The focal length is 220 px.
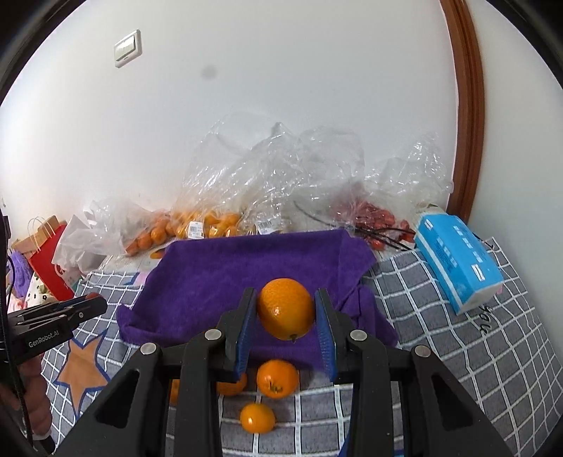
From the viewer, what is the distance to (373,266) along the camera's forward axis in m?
0.317

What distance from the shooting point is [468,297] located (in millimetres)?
190

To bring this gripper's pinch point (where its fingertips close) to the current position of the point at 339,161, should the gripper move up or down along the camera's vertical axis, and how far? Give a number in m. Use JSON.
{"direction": "up", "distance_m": 0.145}

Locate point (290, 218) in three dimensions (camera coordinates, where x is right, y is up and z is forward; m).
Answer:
(0.007, 0.035, 0.369)

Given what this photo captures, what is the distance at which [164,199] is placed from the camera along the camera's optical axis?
507 mm

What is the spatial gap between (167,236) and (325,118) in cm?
45.0

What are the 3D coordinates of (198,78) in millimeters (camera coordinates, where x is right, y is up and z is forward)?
(-183, 339, 336)

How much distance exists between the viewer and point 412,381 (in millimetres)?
51

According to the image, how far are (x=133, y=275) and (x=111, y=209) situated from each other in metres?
0.146

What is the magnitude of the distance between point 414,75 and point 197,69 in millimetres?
463

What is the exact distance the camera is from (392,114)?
369 mm

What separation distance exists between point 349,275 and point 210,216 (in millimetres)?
300

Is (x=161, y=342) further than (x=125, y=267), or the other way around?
(x=125, y=267)

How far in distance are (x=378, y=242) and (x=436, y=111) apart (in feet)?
1.174

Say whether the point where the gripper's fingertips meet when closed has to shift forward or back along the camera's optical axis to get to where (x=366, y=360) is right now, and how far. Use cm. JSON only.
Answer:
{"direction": "back", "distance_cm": 7.0}

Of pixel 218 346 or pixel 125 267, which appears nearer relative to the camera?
pixel 218 346

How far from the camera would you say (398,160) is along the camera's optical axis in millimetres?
408

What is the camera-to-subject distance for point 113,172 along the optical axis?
0.452 m

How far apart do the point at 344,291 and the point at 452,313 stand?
16.1 centimetres

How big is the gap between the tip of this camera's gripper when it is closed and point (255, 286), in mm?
199

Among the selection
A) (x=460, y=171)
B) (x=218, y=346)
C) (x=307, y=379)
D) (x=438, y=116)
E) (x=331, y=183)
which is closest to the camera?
(x=218, y=346)

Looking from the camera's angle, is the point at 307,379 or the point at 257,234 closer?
the point at 307,379

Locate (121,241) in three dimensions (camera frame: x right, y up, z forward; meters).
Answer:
(-0.331, -0.004, 0.345)

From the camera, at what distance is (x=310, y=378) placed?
0.201 meters

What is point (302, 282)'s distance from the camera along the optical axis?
315 mm

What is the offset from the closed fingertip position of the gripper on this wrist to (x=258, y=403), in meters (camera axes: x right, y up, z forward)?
(-0.030, -0.138, 0.053)

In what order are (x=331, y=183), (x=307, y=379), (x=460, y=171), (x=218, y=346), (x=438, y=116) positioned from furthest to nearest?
(x=460, y=171), (x=438, y=116), (x=331, y=183), (x=307, y=379), (x=218, y=346)
